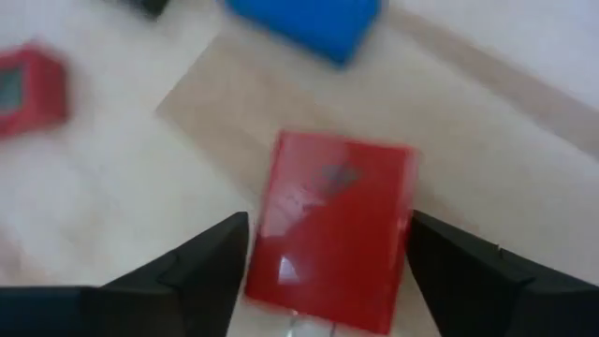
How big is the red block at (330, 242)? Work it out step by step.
Real span ≈ 5.1 cm
Edge pixels: (316, 316), (352, 139)
Span in the image = √((352 - 316)² + (316 - 139)²) = 181 px
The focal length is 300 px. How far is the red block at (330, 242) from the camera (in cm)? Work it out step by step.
Distance from the camera = focal length × real span / span in the image = 300 × 5.1 / 181 = 8.5 cm
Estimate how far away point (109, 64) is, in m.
0.147
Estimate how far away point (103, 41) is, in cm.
14.9
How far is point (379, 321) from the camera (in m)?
0.080
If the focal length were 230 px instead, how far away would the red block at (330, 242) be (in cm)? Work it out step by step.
Distance from the camera = focal length × real span / span in the image = 230 × 5.1 / 181 = 6.5 cm
